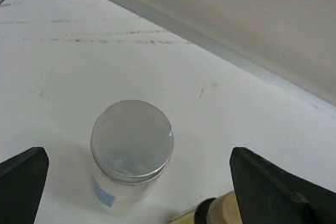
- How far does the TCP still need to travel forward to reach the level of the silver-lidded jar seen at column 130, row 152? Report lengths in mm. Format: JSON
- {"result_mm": 43}
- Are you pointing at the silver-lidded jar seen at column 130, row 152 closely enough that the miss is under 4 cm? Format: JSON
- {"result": false}
